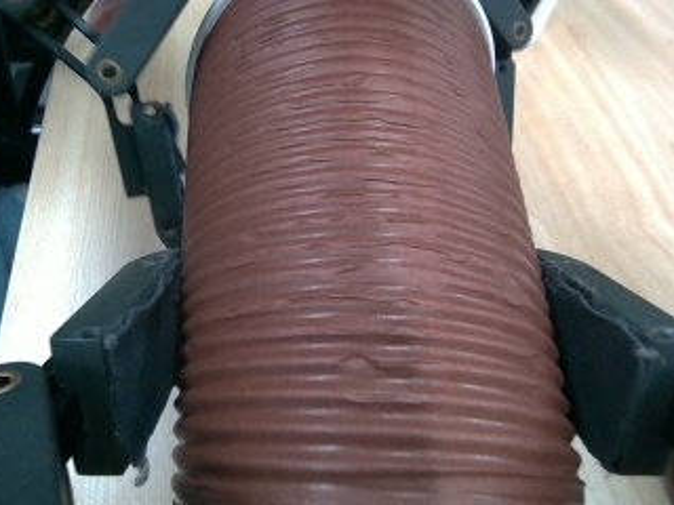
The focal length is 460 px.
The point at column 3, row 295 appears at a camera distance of 0.219 metres.
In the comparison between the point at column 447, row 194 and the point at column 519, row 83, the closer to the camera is the point at column 447, row 194.
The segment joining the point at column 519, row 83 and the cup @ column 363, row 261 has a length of 0.269 metres.
